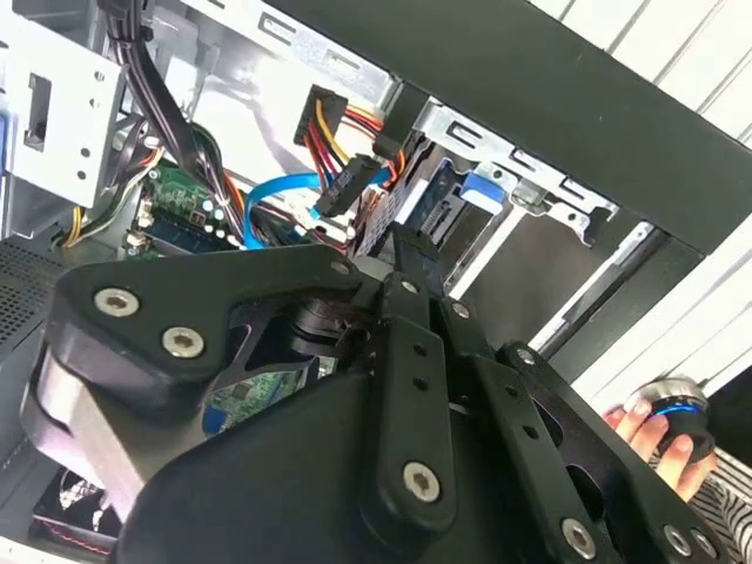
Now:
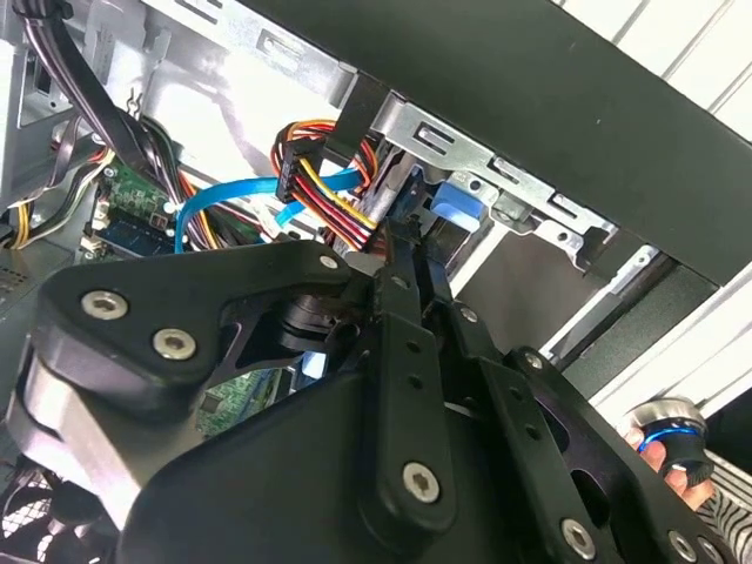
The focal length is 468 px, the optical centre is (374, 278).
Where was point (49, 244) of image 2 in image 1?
[95, 243]
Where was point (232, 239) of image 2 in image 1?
[270, 231]
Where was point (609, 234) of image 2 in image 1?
[611, 213]
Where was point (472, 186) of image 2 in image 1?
[495, 175]
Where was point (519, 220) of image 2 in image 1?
[534, 204]
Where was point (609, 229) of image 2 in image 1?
[611, 208]
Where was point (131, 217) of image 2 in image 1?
[172, 215]
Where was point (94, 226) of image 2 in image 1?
[140, 223]
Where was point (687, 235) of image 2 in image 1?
[677, 212]
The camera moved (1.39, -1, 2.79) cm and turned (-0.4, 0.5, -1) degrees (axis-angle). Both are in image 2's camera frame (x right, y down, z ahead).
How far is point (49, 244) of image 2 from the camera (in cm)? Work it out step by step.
Same point in image 1: (95, 243)
Lens distortion: small
Corrected for the turn = (95, 243) rotated by (0.4, -0.5, 1) degrees = (90, 235)
Disparity in x = 90 − 49 = 41 px
Pixels from centre = 90 − 374 = -284 px
Depth = (focal length × move right − pixels from centre × move ahead) ÷ disparity = (468 × 1.39 − (-284) × 2.79) ÷ 41 = (650.52 − (-792.36)) ÷ 41 = 1442.88 ÷ 41 = 35.2 cm
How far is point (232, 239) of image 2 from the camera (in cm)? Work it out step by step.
Same point in image 1: (270, 231)
Lens distortion: small
Corrected for the turn = (270, 231) rotated by (0.4, -0.5, 1) degrees = (266, 226)
Disparity in x = 266 − 232 = 34 px
Pixels from centre = 266 − 374 = -108 px
Depth = (focal length × move right − pixels from centre × move ahead) ÷ disparity = (468 × 1.39 − (-108) × 2.79) ÷ 34 = (650.52 − (-301.32)) ÷ 34 = 951.84 ÷ 34 = 28.0 cm
